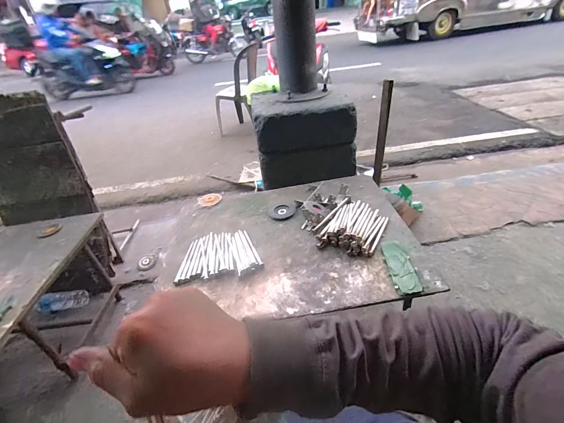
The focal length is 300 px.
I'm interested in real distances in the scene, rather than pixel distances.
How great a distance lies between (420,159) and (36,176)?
235.7 centimetres

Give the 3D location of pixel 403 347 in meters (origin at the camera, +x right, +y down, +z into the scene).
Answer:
(0.098, 0.110, 0.242)

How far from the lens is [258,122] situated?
1.133 m

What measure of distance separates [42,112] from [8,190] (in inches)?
15.98

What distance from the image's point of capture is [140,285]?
56.94 inches

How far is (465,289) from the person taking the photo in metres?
1.209

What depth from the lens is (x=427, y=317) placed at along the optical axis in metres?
0.265

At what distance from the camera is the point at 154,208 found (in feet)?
7.430

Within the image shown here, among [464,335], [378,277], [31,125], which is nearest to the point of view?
[464,335]

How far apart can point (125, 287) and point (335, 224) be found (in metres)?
1.057

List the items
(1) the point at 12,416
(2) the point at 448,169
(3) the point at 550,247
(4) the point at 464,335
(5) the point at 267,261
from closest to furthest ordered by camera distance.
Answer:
(4) the point at 464,335 → (5) the point at 267,261 → (1) the point at 12,416 → (3) the point at 550,247 → (2) the point at 448,169

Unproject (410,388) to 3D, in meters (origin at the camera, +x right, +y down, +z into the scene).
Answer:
(0.105, 0.145, 0.244)

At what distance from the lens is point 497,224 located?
4.884ft

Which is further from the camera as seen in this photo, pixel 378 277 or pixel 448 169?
pixel 448 169

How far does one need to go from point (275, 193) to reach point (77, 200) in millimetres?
912

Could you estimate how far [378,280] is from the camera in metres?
0.756

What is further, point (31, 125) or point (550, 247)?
point (550, 247)

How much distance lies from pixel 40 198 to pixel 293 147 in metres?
1.126

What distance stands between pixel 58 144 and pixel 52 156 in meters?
0.061

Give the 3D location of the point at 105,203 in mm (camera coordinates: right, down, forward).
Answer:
(-1370, -65, 2309)

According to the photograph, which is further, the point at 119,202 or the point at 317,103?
the point at 119,202

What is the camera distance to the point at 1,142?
3.932ft

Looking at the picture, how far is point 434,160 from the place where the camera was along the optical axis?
2303 mm
